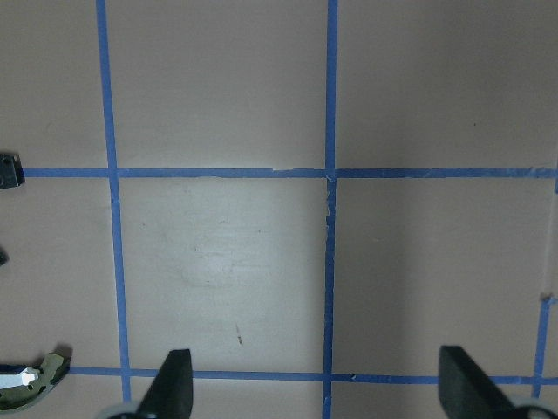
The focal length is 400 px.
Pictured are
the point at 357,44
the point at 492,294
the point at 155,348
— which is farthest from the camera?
the point at 155,348

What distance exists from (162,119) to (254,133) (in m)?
0.100

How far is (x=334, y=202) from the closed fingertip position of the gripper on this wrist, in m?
0.294

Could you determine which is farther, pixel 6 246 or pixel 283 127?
pixel 6 246

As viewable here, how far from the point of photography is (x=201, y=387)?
485mm

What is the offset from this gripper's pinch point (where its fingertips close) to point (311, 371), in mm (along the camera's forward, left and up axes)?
(315, -23, -131)

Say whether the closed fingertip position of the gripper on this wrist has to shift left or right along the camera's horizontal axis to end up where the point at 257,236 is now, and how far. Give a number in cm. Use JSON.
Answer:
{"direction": "left", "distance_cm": 3.9}

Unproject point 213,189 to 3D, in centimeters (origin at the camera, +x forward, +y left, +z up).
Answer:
(44.7, 7.5, 2.4)

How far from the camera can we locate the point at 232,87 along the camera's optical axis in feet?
1.406

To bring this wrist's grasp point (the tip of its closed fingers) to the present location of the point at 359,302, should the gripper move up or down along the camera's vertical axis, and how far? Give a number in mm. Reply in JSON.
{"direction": "down", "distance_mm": 46}

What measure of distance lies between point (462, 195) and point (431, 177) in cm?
3.9

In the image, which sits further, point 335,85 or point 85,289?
point 85,289

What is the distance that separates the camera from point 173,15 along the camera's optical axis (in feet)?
1.377

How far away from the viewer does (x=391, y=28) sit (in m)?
0.412

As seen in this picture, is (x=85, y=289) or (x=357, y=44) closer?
(x=357, y=44)

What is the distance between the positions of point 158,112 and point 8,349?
1.128 ft

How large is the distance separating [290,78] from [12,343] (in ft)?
1.489

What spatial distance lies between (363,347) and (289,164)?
0.745 ft

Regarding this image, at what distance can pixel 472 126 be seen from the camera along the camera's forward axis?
423 millimetres

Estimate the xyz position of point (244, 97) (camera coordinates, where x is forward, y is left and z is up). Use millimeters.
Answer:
(429, 39, 121)

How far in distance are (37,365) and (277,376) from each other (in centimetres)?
29.3

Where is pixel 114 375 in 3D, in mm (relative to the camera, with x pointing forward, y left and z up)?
(488, 201, -199)

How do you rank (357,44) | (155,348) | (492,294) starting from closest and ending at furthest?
(357,44), (492,294), (155,348)

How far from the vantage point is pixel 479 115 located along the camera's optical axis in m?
0.421

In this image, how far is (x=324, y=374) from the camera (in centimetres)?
47.5

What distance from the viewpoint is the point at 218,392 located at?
1.591ft

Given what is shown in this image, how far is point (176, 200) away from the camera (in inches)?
17.75
